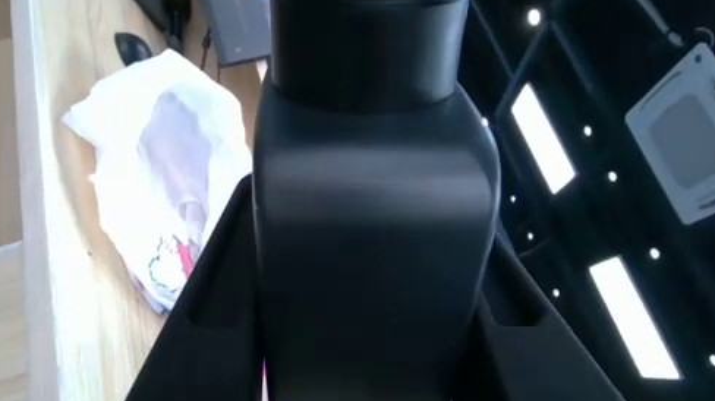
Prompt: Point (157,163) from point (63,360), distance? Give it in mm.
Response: 358 mm

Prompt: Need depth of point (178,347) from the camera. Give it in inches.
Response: 2.9 in

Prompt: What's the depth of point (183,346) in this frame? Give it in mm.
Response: 74 mm

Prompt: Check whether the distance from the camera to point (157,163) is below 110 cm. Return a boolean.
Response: true

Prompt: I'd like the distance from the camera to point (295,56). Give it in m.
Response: 0.070 m

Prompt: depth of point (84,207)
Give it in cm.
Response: 37.8 cm

